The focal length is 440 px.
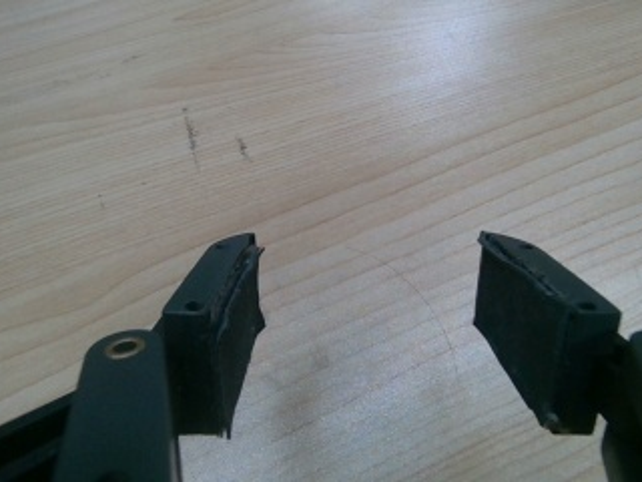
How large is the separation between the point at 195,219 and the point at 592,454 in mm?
154

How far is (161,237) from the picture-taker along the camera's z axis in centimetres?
17.3

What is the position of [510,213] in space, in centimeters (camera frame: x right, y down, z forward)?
(7.2, -1.0, 16.4)

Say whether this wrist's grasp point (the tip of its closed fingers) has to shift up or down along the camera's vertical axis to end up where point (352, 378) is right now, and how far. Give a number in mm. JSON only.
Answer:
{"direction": "down", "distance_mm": 36}

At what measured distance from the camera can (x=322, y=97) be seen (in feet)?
0.683

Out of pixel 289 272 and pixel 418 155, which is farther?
pixel 418 155

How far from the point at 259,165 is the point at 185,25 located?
0.410 feet

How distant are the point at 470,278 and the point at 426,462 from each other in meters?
0.062

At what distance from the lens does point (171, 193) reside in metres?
0.185

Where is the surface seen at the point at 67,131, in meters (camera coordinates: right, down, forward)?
(-0.125, -0.054, 0.213)

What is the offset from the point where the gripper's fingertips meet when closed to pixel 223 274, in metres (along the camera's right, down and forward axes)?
(-0.029, -0.001, -0.031)

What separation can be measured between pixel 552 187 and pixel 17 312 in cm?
20.9

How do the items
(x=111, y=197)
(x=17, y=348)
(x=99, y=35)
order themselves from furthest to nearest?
(x=99, y=35) > (x=111, y=197) > (x=17, y=348)

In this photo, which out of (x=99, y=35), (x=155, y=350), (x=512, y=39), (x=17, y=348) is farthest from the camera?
(x=99, y=35)

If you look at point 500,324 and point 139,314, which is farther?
point 139,314

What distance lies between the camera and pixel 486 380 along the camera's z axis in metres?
0.132

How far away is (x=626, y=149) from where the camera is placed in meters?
0.175

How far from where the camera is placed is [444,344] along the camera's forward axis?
14.0cm

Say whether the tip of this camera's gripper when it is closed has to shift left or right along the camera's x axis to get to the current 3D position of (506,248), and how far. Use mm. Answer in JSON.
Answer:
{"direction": "right", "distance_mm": 28}

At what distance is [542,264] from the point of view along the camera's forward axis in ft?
0.275

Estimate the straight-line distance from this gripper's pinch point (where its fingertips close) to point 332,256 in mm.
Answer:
48

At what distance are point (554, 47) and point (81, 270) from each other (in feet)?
0.782

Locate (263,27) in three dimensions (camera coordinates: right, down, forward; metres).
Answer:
(-0.032, -0.120, 0.244)

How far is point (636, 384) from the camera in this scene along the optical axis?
2.41 inches

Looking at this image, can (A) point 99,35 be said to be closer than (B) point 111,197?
No

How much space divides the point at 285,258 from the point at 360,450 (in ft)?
0.230

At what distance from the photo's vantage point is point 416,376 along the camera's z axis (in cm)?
13.5
